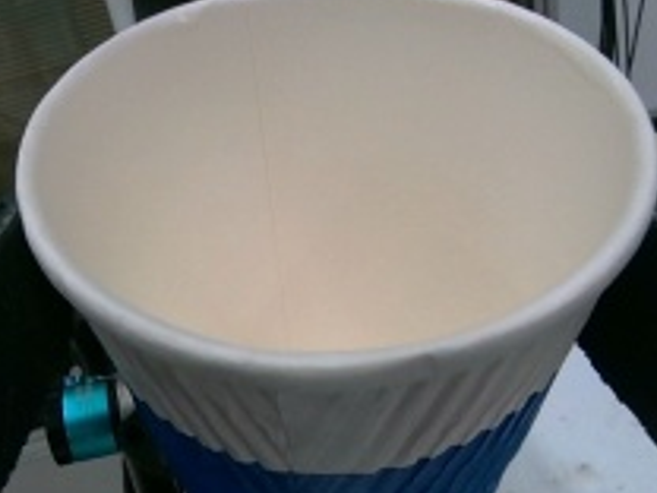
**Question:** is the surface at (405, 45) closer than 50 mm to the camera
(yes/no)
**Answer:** No

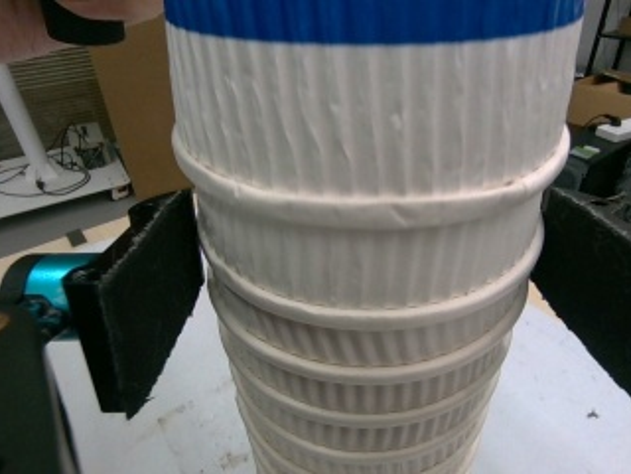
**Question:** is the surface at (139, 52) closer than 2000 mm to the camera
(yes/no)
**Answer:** Yes

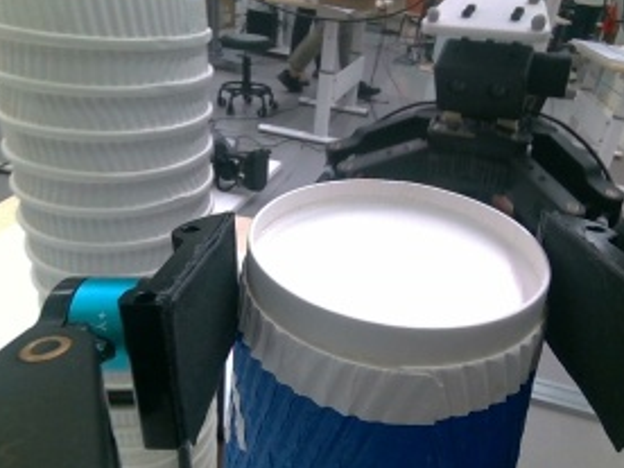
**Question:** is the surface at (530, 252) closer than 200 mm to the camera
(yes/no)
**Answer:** Yes

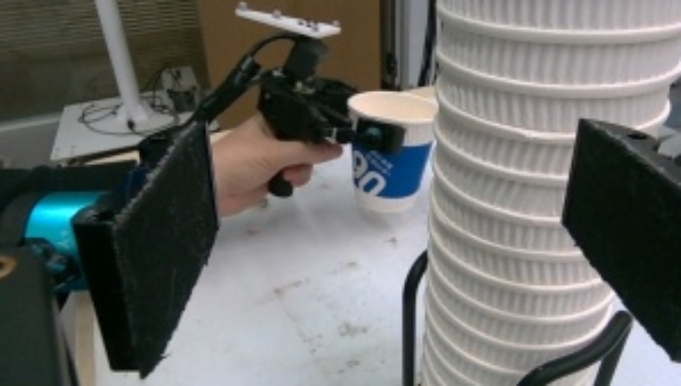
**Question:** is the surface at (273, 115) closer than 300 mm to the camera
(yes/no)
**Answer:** No

